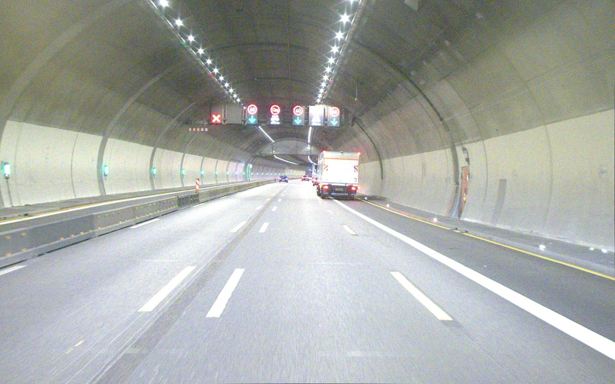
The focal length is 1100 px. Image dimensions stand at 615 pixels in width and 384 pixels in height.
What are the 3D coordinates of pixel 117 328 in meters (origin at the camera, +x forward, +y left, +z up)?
(10.75, 1.84, -1.37)

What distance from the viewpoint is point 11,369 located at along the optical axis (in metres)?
8.52

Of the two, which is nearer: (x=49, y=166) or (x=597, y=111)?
(x=597, y=111)

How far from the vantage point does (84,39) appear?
37302 millimetres

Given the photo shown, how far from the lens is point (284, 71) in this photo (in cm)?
7186

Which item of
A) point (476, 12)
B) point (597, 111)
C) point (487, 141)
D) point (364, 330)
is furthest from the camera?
point (487, 141)

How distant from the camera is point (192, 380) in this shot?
8.03 meters

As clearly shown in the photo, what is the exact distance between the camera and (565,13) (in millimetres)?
22843

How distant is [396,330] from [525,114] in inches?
881

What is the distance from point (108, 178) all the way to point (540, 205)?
29.2 m

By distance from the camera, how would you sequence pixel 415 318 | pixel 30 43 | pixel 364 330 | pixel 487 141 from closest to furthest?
pixel 364 330 → pixel 415 318 → pixel 30 43 → pixel 487 141

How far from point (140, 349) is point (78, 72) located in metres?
32.4

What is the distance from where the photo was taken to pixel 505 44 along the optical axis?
2931 cm

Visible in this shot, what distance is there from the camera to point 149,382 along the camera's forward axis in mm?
7979

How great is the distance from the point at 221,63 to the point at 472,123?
22892mm

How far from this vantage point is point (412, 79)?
158 feet

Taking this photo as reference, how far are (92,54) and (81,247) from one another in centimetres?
1957

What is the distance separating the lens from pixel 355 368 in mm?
8804

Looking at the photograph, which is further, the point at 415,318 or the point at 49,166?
the point at 49,166

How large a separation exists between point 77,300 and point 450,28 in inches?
868

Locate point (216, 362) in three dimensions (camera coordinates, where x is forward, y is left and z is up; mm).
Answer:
(8903, 722, -1408)

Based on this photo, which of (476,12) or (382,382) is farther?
(476,12)

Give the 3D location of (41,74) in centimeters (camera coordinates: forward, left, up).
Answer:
(3648, 878, 376)
